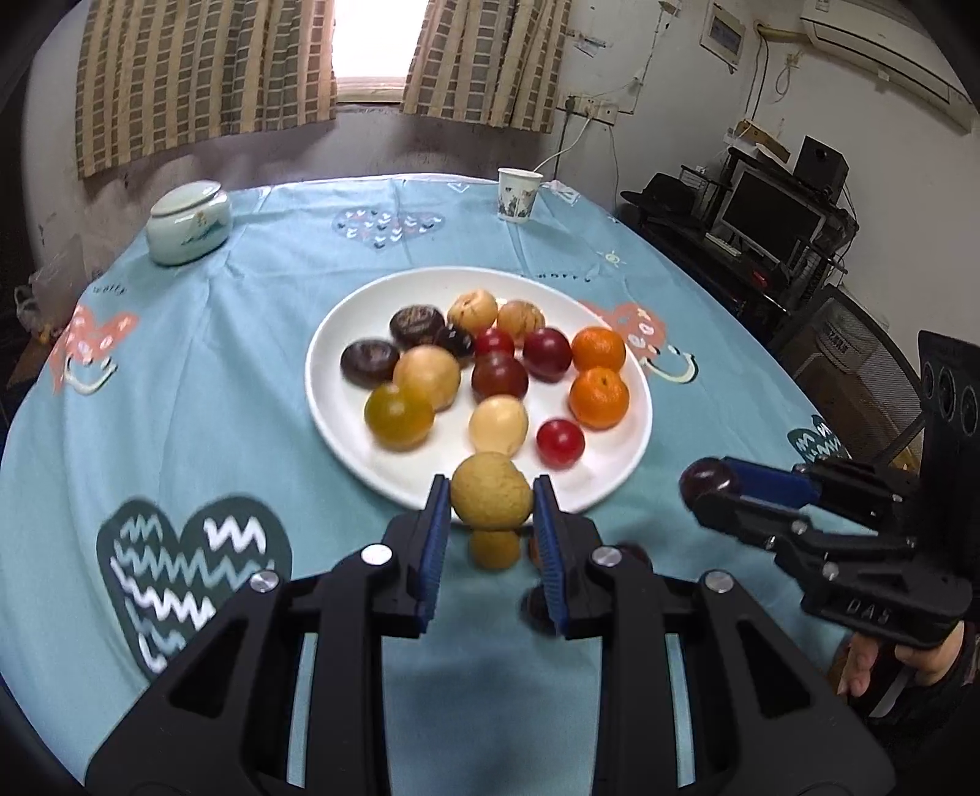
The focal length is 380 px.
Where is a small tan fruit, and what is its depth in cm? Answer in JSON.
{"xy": [495, 548], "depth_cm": 18.2}
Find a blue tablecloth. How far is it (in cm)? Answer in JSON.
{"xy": [245, 343], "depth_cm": 27.4}
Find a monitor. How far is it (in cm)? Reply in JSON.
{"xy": [772, 215], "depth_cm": 104.9}
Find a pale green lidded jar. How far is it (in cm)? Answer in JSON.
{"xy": [190, 224], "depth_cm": 32.2}
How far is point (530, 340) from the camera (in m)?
0.286
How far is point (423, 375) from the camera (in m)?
0.242
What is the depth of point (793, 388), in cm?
38.0
